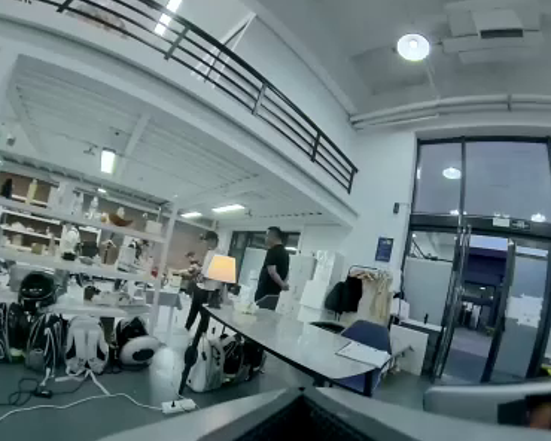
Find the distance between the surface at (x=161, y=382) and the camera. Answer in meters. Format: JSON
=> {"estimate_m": 1.410}
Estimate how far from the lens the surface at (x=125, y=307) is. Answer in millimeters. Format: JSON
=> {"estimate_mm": 2025}
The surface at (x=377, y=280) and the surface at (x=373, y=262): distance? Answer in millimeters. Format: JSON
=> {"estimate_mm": 419}
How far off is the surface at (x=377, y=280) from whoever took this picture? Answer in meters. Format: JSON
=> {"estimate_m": 3.576}
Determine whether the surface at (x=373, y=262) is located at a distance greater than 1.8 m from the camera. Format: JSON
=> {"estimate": true}
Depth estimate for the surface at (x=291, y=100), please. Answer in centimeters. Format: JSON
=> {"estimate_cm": 369.8}
